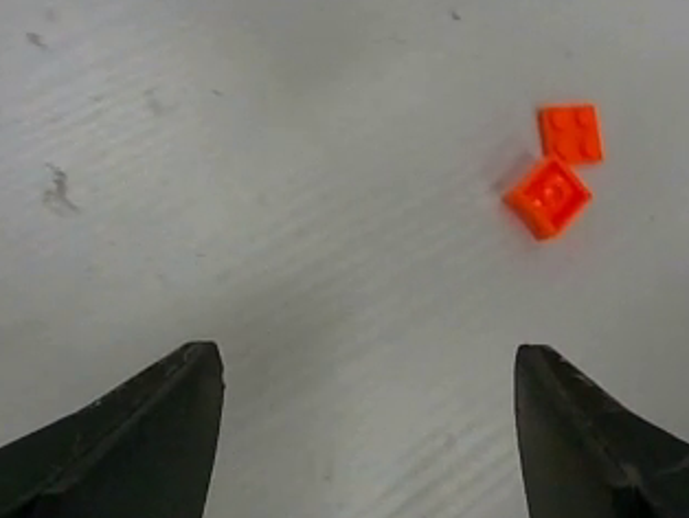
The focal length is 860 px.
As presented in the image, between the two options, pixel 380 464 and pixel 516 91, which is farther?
pixel 516 91

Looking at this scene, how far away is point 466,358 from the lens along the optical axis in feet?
0.70

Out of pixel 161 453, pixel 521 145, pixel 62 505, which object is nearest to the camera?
pixel 62 505

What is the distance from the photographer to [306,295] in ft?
0.68

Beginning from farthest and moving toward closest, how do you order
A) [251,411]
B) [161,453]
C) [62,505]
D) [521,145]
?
[521,145] > [251,411] > [161,453] > [62,505]

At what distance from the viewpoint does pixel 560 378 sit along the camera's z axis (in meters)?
0.12

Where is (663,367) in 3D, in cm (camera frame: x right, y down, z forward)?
(8.7, 3.0, 22.7)

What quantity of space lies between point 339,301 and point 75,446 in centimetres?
11.4

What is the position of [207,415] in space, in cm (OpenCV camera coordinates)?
(-2.2, 2.6, 14.2)

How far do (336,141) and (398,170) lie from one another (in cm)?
1.7

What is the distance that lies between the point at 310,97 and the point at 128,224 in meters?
0.05

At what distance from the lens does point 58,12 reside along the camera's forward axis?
202 millimetres

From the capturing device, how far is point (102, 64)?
0.664 feet

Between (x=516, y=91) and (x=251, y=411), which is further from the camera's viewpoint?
(x=516, y=91)

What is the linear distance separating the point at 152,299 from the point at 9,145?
0.150ft

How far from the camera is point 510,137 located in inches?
8.87

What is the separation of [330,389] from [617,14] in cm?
13.4

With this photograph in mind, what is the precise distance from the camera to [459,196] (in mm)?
219

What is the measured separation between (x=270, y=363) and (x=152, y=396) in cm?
8.6

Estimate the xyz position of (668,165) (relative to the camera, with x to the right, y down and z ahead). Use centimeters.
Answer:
(9.2, -2.6, 23.6)

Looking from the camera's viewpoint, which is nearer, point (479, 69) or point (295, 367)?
point (295, 367)

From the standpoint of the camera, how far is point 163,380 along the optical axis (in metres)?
0.12

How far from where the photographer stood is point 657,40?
0.791 ft
